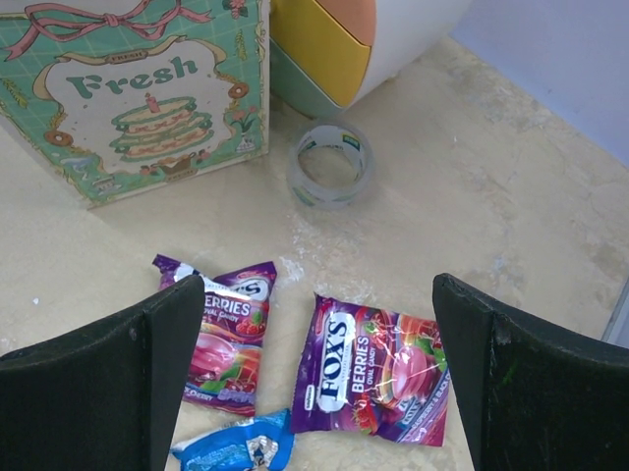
Can you tell how far pixel (x=478, y=118) is from the camera in centimeters? Roughly is fine. Number only.
Answer:
53
Pixel (x=340, y=67) — depth in centimeters? Roughly is fine. Number only.
Answer:
35
From the camera's point of view, is pixel (x=101, y=289) or pixel (x=412, y=255) farther away?
Answer:
pixel (x=412, y=255)
Range to pixel (x=431, y=358) in centimeters? Roughly is fine. Number only.
Answer:
37
What is the distance between the camera and pixel (x=271, y=322) in centimeters? Roughly is fine. Number only.
Answer:
41
